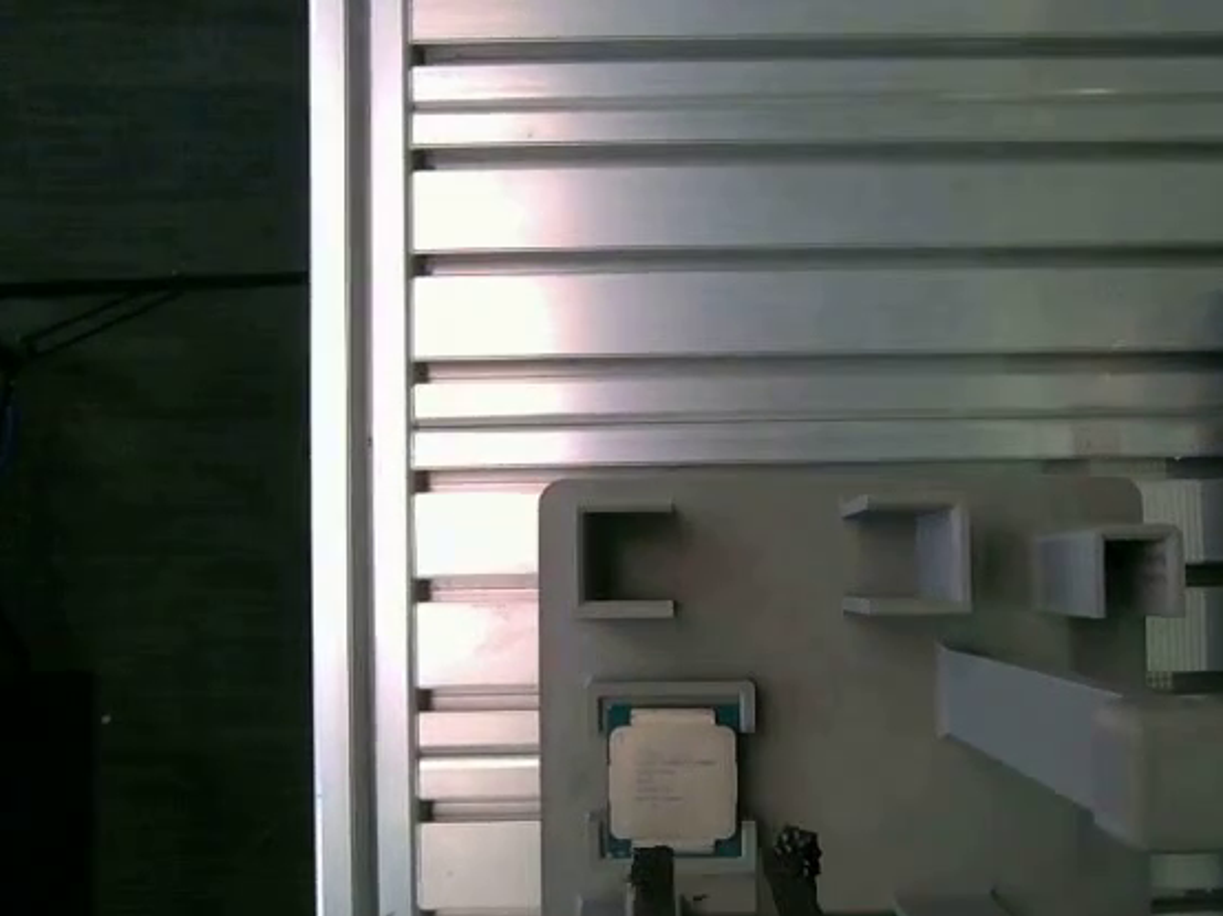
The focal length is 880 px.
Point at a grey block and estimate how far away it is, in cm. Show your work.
Pixel: (1096, 572)
Endpoints: (1035, 573), (1181, 568)
Size in the image = √((1181 − 1035)² + (573 − 568)²) = 146 px
True size ≈ 4.6 cm
Distance from the camera = focal length × true size / size in the image = 880 × 4.6 / 146 = 27.7 cm
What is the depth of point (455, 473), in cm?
32.3
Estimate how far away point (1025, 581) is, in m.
0.314
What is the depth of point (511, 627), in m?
0.318
